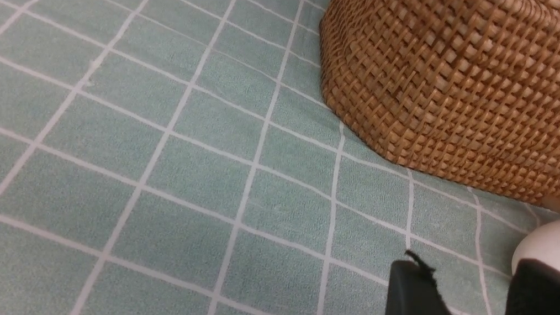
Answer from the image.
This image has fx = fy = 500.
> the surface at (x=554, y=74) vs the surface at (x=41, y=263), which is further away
The surface at (x=554, y=74).
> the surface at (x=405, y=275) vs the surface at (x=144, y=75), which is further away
The surface at (x=144, y=75).
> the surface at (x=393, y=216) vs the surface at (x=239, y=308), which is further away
The surface at (x=393, y=216).
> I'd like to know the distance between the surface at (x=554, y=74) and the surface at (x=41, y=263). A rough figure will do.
262 mm.
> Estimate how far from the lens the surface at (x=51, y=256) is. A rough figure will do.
192 mm.
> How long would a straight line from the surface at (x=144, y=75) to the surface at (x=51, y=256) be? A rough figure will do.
122 mm.
